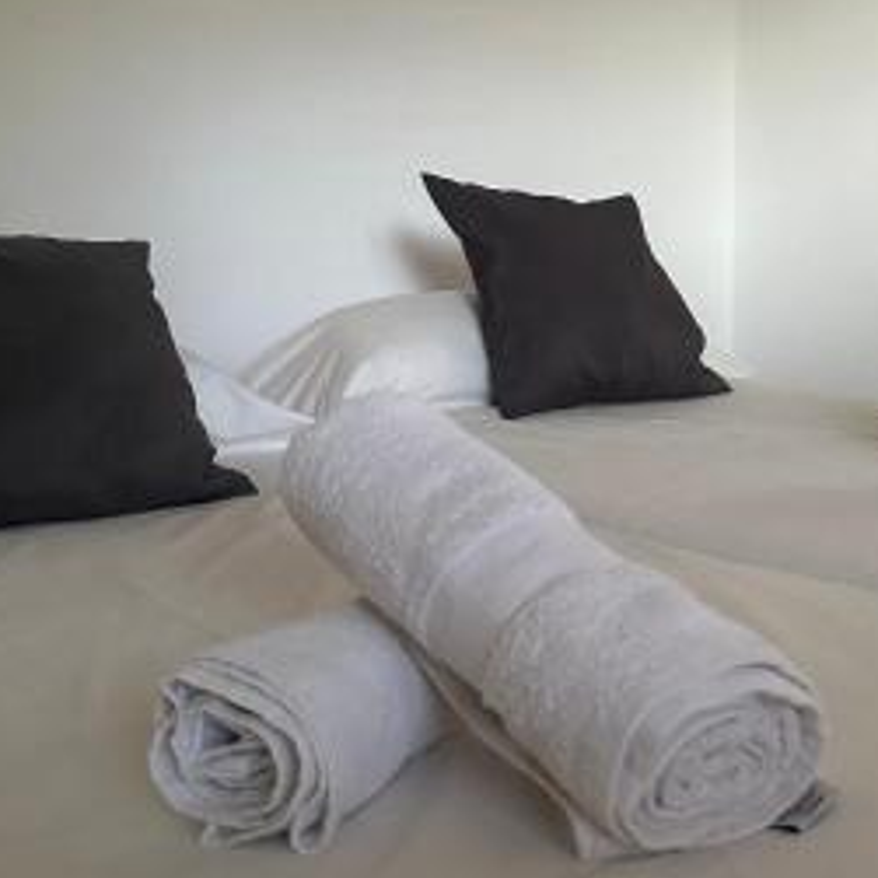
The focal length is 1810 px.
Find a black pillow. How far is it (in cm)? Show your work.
Position in the image: (571, 302)
Opposite edges: (425, 173), (715, 393)
Size in pixels = √((715 − 425)² + (393 − 173)²) = 364 px
Physical size ≈ 50.3 cm
Depth = focal length × physical size ÷ size in pixels = 1810 × 50.3 ÷ 364 = 250.1 cm
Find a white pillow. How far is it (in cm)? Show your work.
Position in the image: (379, 355)
Opposite edges: (246, 376), (480, 341)
Size in pixels = √((480 − 246)² + (376 − 341)²) = 237 px
Physical size ≈ 32.4 cm
Depth = focal length × physical size ÷ size in pixels = 1810 × 32.4 ÷ 237 = 247.4 cm
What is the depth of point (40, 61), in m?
2.358
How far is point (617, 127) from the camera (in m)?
3.051
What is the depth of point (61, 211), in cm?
239.0
